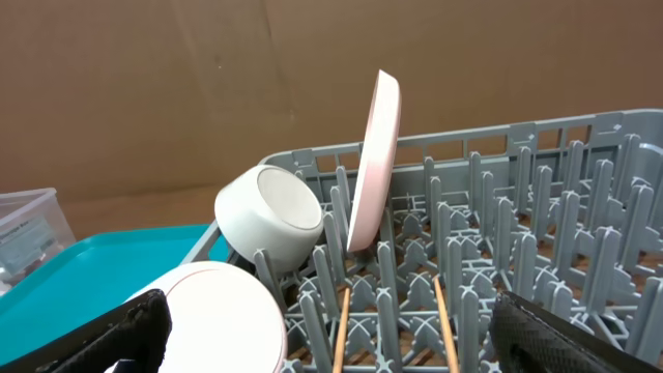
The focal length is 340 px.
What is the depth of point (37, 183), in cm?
76.7
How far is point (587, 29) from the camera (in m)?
0.488
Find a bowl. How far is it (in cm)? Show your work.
Position in the image: (276, 211)
Opposite edges: (234, 180), (309, 255)
Apparent span = √((309 − 234)² + (255 − 180)²) = 106 px
Real span ≈ 10.7 cm
Depth = focal length × real span / apparent span = 340 × 10.7 / 106 = 34.3 cm
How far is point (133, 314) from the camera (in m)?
0.079
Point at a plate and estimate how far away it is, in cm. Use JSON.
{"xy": [378, 155], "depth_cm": 26.7}
